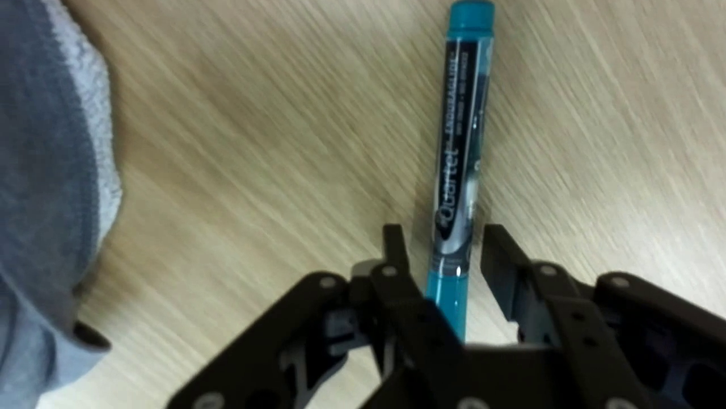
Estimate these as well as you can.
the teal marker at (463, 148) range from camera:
142 mm
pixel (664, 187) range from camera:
163 mm
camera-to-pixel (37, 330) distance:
138 mm
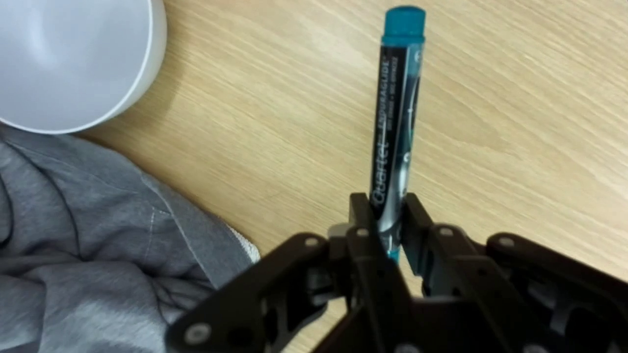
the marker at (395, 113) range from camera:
133 mm
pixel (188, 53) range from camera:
309 mm
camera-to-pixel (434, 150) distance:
310 mm
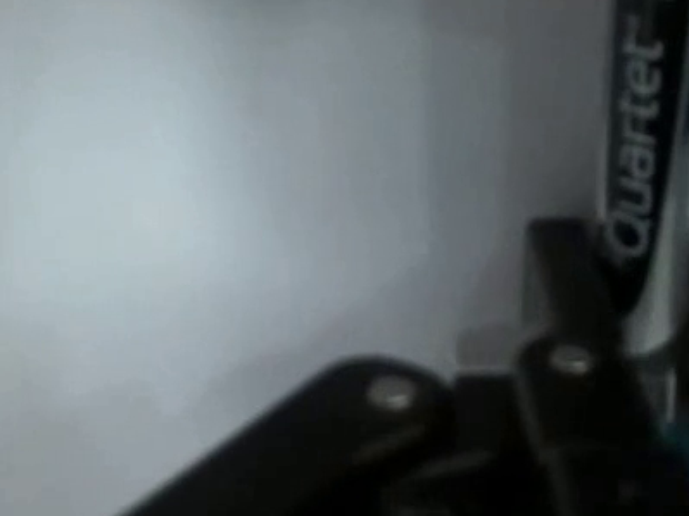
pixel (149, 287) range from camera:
162 mm
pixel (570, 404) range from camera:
119 mm
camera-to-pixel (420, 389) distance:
122 mm
